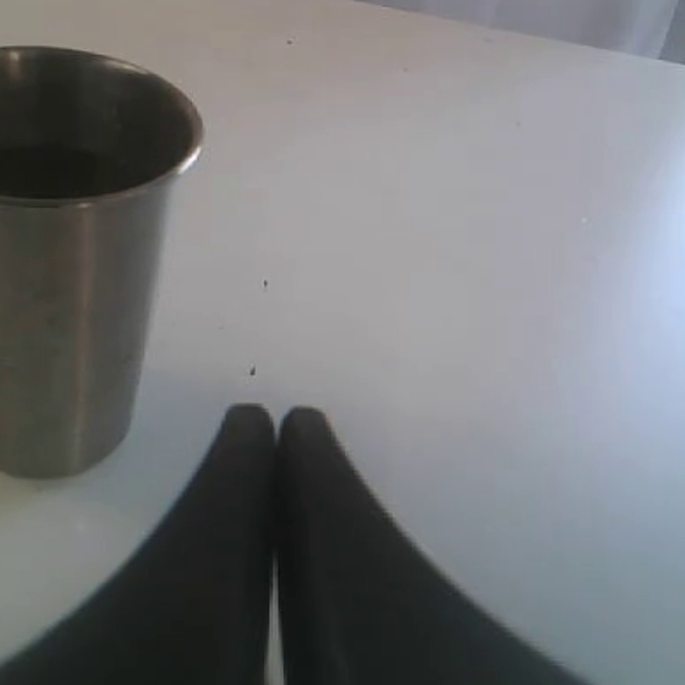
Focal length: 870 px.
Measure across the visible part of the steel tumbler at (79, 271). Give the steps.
Physical size ≈ 13.4 cm
Endpoints: (13, 47), (127, 430)
Size in pixels = √((127 − 13)² + (430 − 47)²) = 400 px
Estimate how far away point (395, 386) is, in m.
0.35
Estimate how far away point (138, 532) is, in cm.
28.2
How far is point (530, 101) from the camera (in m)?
0.60
